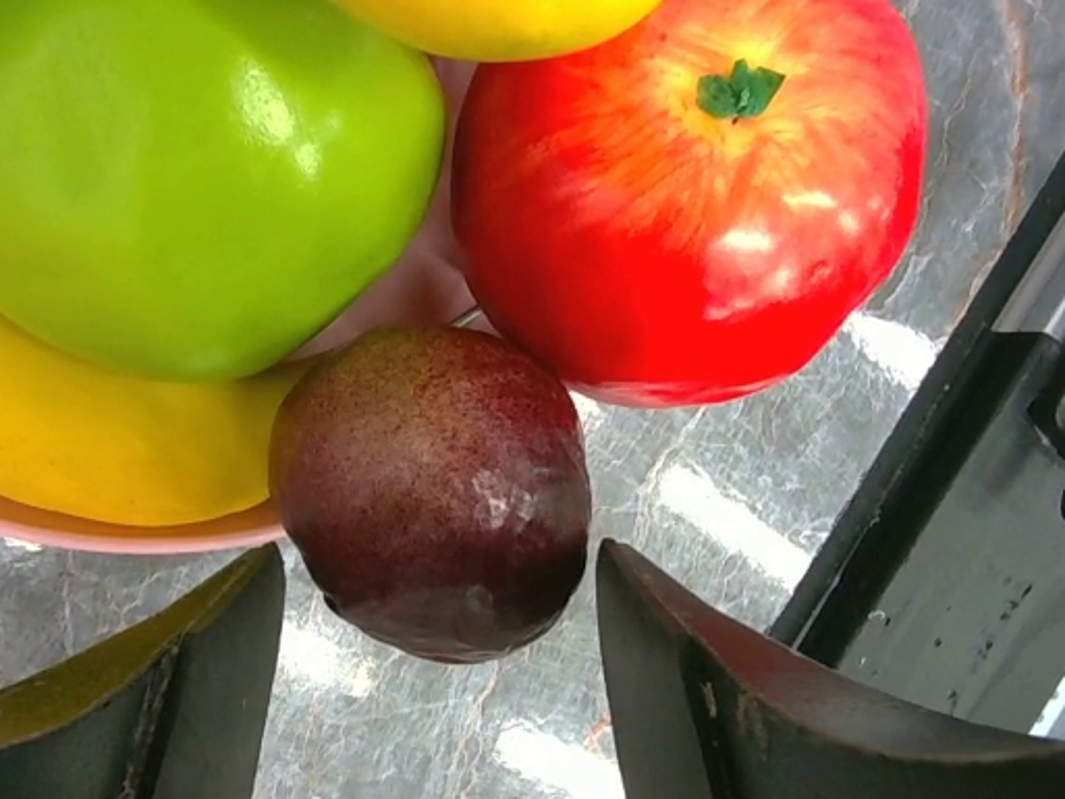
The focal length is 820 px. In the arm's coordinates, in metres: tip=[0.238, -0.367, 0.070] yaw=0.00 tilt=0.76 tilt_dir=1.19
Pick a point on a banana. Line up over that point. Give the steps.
Banana: pixel (50, 430)
Where the gripper would land: (438, 566)
Offset right in the picture ≈ -0.064 m
Offset up in the picture ≈ 0.026 m
Picture right, in the arm's axes = (cos(yaw), sin(yaw)) = (cos(0.00), sin(0.00)) = (1.000, 0.000)
Picture up, in the arm's axes = (-sin(yaw), cos(yaw)) = (0.000, 1.000)
Move = offset right * picture right + offset up * picture up = -0.064 * (1.000, 0.000) + 0.026 * (0.000, 1.000) = (-0.064, 0.026) m
Target = tip + move = (0.238, -0.367) + (-0.064, 0.026) = (0.174, -0.341) m
Length of the move = sqrt((-0.064)^2 + 0.026^2) = 0.069 m
Lined up before the move (within 0.02 m)? 0.069 >= 0.02, so no
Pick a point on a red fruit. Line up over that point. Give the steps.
Red fruit: pixel (673, 243)
Where the gripper would land: (438, 566)
Offset right in the picture ≈ 0.023 m
Offset up in the picture ≈ 0.055 m
Picture right, in the arm's axes = (cos(yaw), sin(yaw)) = (cos(0.00), sin(0.00)) = (1.000, 0.000)
Picture up, in the arm's axes = (-sin(yaw), cos(yaw)) = (0.000, 1.000)
Move = offset right * picture right + offset up * picture up = 0.023 * (1.000, 0.000) + 0.055 * (0.000, 1.000) = (0.023, 0.055) m
Target = tip + move = (0.238, -0.367) + (0.023, 0.055) = (0.261, -0.312) m
Length of the move = sqrt(0.023^2 + 0.055^2) = 0.060 m
Lined up before the move (within 0.02 m)? 0.060 >= 0.02, so no
